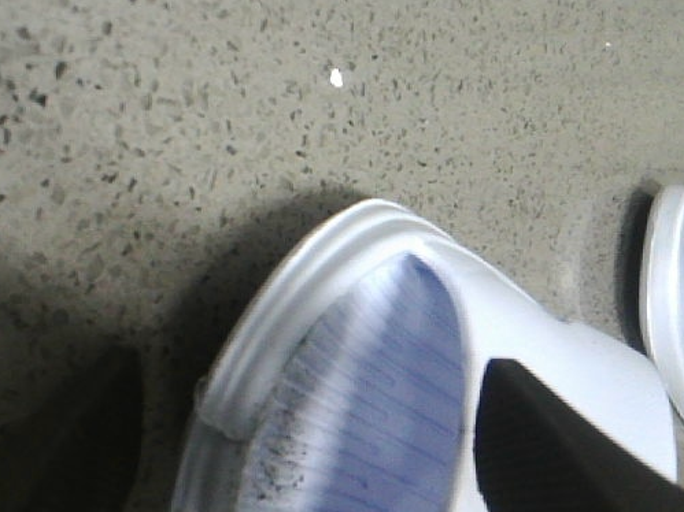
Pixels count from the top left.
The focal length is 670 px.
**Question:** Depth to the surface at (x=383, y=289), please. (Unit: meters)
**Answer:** 0.153 m

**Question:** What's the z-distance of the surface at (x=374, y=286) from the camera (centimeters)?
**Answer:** 15.1 cm

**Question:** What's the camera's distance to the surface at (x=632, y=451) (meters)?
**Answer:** 0.183 m

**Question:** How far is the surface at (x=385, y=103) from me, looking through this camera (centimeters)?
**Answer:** 17.8 cm

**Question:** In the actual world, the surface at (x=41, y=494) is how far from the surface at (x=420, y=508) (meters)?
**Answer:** 0.083 m

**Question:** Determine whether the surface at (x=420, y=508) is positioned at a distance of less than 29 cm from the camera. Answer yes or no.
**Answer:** Yes

